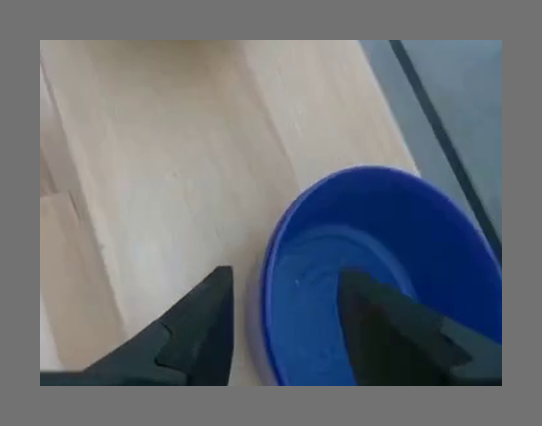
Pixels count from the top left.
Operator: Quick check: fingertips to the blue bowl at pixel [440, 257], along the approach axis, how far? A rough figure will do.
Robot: 0.09 metres.
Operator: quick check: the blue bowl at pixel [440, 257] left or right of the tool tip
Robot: Right.
